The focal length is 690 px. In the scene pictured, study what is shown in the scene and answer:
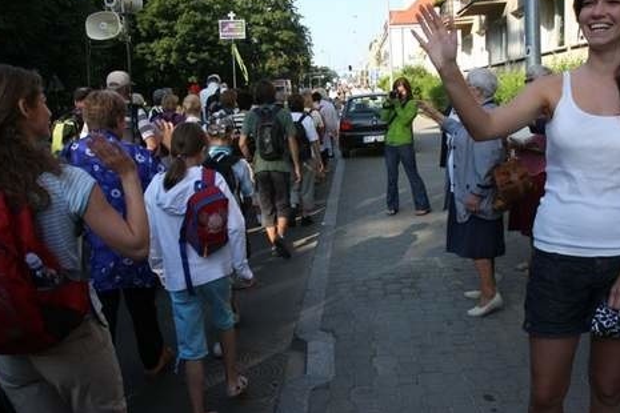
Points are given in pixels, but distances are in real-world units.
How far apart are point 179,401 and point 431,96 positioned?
2878 cm

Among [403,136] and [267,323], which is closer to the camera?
[267,323]

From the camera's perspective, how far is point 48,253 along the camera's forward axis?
2.19m

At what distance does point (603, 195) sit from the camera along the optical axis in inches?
89.2

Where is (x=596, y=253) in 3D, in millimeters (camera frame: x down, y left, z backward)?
(162, -980, -2306)

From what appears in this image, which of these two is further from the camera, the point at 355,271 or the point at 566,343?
the point at 355,271

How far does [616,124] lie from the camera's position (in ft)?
7.24

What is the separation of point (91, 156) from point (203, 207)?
80 centimetres

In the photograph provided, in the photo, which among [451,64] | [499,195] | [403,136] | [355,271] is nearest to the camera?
[451,64]

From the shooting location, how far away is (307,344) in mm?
4979

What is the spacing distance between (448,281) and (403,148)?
345 cm

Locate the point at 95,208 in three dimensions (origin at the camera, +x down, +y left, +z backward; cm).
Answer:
(1, 69, -227)

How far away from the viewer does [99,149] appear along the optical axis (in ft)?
7.70

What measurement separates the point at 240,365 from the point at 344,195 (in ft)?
23.4

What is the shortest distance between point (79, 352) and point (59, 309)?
24 centimetres

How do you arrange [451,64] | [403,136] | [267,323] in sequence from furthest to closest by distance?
[403,136] > [267,323] > [451,64]

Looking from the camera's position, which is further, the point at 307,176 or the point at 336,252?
the point at 307,176

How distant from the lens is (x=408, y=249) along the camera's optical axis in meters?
7.45

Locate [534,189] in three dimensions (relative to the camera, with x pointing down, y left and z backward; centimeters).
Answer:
(-12, -158, -479)

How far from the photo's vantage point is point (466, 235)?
512 cm

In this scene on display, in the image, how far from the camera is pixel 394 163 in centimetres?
940

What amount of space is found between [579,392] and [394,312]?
1.86m

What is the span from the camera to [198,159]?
390cm
